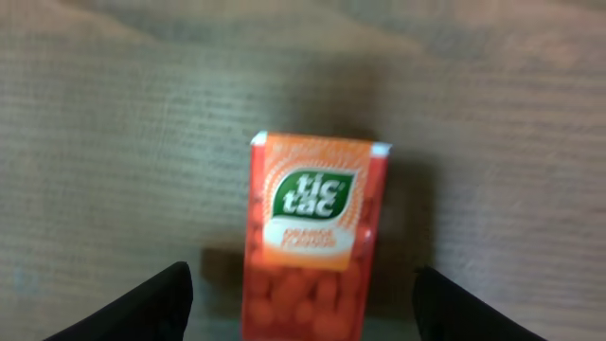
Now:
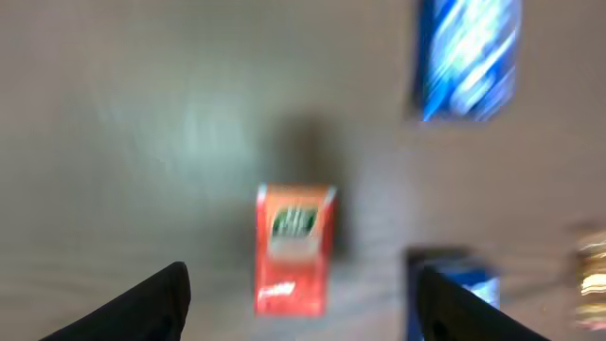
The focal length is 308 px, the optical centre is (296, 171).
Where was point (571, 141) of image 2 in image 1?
out of view
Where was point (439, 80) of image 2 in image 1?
out of view
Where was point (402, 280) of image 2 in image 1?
out of view
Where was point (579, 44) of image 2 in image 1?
out of view
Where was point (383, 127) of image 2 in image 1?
out of view
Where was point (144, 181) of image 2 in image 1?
out of view
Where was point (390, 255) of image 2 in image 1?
out of view
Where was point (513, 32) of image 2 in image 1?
out of view
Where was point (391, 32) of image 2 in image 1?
out of view
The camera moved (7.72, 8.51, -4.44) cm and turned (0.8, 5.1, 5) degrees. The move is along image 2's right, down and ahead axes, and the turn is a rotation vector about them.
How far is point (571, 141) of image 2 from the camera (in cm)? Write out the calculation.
Same point in image 1: out of view, so can't triangulate
Estimated depth ≈ 16.1 cm
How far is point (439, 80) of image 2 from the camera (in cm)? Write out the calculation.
Same point in image 1: out of view, so can't triangulate
Estimated depth ≈ 13.4 cm
